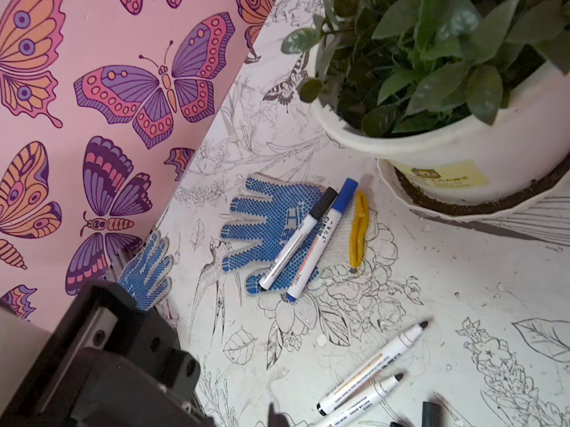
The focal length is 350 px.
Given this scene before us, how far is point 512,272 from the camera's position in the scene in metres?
0.28

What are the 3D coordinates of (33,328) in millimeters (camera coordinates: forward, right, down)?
(105, -86, 37)

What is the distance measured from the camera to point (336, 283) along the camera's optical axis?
369 mm

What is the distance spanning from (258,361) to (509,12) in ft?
1.20

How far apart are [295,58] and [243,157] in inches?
5.89

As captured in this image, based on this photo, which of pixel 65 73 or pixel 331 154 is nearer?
pixel 331 154

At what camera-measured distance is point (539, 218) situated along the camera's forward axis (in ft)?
0.94

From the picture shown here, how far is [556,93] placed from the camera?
0.696ft

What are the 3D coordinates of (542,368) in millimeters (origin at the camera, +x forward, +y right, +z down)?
(255, 173, 100)

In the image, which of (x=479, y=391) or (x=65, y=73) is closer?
(x=479, y=391)

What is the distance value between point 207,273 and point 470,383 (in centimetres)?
34.2

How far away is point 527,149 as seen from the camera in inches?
9.73

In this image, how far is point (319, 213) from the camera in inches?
15.02

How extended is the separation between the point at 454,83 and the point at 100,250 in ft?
2.27

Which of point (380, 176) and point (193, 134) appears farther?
point (193, 134)

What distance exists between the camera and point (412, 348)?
307mm

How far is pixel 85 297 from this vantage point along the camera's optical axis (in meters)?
0.12

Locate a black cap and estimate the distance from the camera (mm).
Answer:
(322, 203), 381 mm
